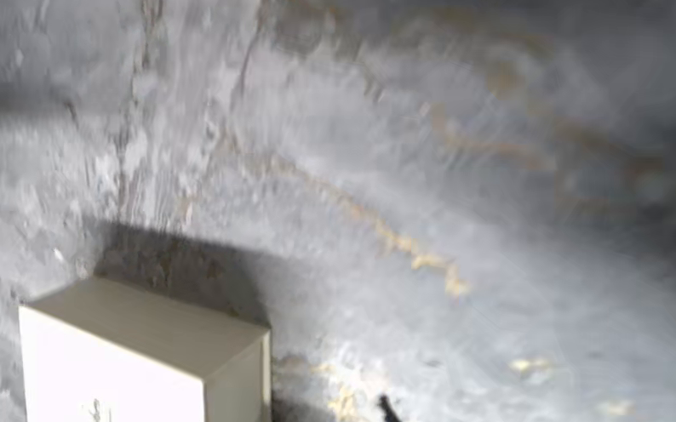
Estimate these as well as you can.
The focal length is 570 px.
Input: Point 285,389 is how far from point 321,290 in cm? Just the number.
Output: 3
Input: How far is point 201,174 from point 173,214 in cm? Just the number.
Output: 2
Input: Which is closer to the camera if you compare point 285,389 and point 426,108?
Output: point 426,108
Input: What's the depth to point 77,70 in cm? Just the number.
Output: 19
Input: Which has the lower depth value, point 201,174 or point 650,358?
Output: point 650,358
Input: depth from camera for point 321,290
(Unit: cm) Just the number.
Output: 17
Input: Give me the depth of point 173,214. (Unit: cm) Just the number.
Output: 19
